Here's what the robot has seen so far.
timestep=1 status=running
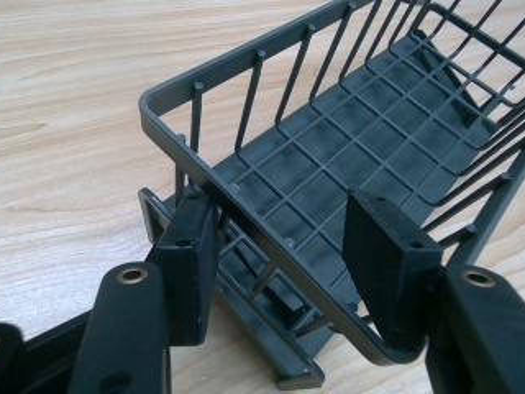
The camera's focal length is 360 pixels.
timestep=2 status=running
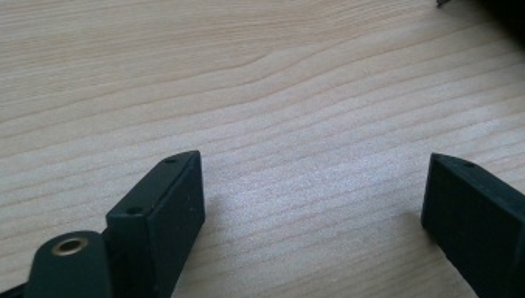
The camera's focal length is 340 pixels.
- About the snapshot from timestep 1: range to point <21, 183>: 19.4 cm
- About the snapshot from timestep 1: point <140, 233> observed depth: 18.9 cm
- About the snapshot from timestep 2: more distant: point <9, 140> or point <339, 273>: point <9, 140>
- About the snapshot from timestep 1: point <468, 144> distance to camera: 23.2 cm
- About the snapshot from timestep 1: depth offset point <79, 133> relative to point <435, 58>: -4.1 cm
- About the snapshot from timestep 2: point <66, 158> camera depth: 12.1 cm
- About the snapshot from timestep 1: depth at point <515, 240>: 22.5 cm
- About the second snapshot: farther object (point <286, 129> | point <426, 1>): point <426, 1>
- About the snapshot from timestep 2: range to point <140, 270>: 6.6 cm
